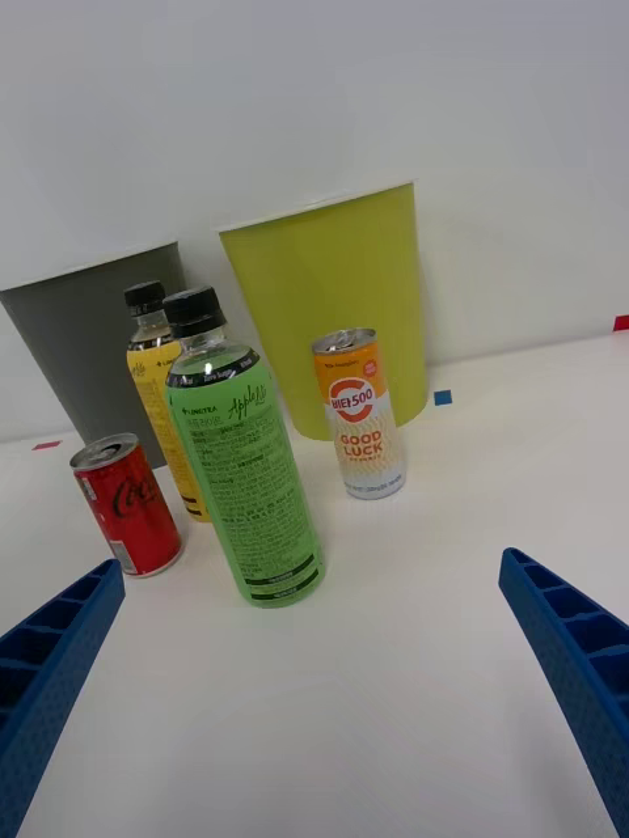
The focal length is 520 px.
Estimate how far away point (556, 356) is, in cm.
60.6
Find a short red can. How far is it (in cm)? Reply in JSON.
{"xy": [118, 485], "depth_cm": 37.3}
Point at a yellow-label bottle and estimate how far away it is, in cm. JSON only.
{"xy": [150, 356], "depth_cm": 39.4}
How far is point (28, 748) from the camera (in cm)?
9.1
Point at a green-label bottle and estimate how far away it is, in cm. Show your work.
Pixel: (228, 414)
Opposite edges: (192, 462), (284, 431)
Span in the image = sqrt((284 - 192)^2 + (462 - 431)^2) = 97 px
Real span ≈ 5.7 cm
Depth = focal length * real span / span in the image = 520 * 5.7 / 97 = 30.6 cm
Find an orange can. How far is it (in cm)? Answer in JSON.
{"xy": [350, 373], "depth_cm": 38.0}
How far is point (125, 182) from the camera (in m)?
0.597
